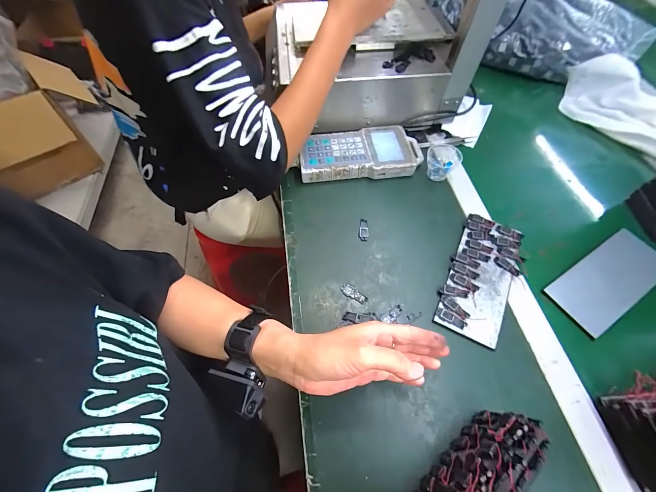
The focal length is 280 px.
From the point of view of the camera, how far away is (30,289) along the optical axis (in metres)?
0.19

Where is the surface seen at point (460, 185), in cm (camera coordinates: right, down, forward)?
(22.8, -10.5, 48.0)

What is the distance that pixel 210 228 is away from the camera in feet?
2.21

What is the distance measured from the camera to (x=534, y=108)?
653 mm

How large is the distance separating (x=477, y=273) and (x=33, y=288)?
1.528 feet

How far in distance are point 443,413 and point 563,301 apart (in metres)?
0.23

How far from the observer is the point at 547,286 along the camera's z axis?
0.40 meters

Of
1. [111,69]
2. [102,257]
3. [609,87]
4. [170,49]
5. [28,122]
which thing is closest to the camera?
[102,257]

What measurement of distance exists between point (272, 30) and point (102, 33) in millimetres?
388

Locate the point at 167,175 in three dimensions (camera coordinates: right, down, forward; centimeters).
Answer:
(-34.3, -15.1, 59.6)

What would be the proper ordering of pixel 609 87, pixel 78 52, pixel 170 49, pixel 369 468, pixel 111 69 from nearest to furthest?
pixel 369 468
pixel 170 49
pixel 111 69
pixel 609 87
pixel 78 52

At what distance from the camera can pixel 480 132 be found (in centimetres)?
56.2

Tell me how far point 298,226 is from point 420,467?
342 millimetres

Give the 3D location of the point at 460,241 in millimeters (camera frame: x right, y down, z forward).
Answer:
(205, -7, 431)

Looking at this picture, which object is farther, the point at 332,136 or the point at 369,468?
the point at 332,136

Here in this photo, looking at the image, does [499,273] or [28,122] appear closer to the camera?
[499,273]

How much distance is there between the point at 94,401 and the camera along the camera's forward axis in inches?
7.14

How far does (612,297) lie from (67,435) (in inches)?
23.34

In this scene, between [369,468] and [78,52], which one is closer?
[369,468]

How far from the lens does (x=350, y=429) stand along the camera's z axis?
31.6cm

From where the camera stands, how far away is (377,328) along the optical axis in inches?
11.03

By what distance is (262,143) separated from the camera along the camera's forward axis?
0.39 metres

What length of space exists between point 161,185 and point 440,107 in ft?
1.96
